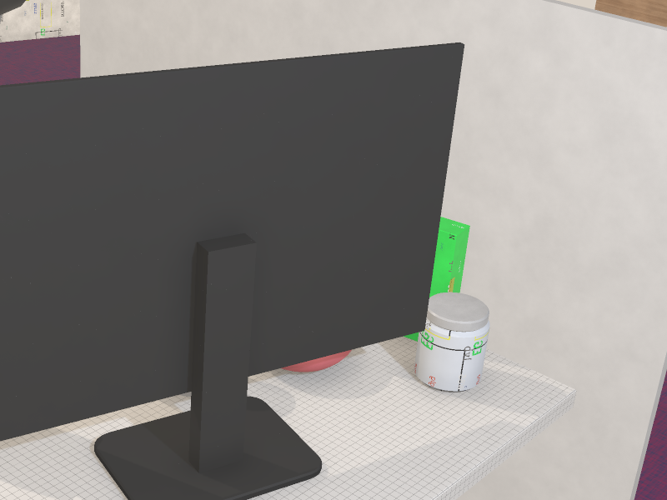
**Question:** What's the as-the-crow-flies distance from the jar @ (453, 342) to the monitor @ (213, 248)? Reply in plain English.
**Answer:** Close to 0.41 meters.

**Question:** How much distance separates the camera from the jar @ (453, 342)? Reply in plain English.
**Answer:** Approximately 1.40 meters.

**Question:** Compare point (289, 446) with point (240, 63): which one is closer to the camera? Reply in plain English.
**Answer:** That's point (240, 63).

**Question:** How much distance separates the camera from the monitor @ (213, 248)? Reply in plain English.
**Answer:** Somewhere near 1.12 meters.

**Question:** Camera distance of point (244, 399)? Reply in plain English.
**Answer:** 1.22 meters from the camera.

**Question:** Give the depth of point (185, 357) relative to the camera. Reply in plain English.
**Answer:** 1.19 meters from the camera.

